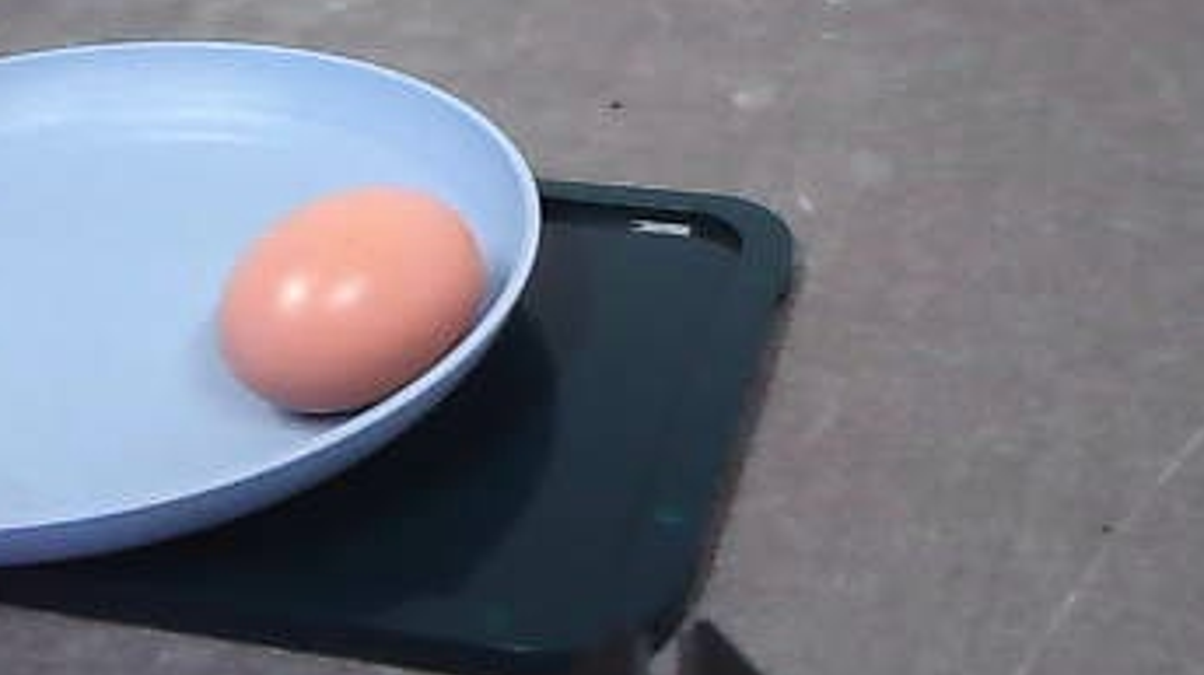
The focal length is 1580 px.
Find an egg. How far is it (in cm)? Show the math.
Position in the image: (365, 278)
Opposite edges: (225, 361), (469, 239)
Size in the image = √((469 − 225)² + (361 − 239)²) = 273 px
Physical size ≈ 5.4 cm
Distance = focal length × physical size ÷ size in the image = 1580 × 5.4 ÷ 273 = 31.3 cm
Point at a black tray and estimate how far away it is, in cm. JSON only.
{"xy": [530, 529], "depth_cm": 30.5}
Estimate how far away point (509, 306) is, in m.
0.323
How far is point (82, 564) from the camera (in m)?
0.294
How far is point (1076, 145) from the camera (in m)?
0.441
